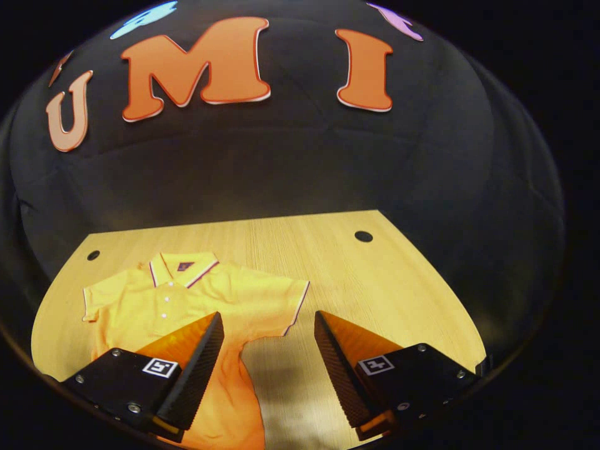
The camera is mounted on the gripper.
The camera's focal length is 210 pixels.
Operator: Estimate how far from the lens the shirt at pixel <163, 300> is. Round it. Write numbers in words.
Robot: Eleven inches
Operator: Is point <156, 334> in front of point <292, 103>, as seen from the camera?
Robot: Yep
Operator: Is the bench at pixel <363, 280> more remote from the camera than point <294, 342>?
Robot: Yep
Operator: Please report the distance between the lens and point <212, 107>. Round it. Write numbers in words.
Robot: Thirteen inches
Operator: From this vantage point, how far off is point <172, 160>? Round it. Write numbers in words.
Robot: Sixteen inches
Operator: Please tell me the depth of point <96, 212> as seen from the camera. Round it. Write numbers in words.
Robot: Sixteen inches
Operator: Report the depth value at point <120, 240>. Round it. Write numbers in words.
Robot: Seventeen inches
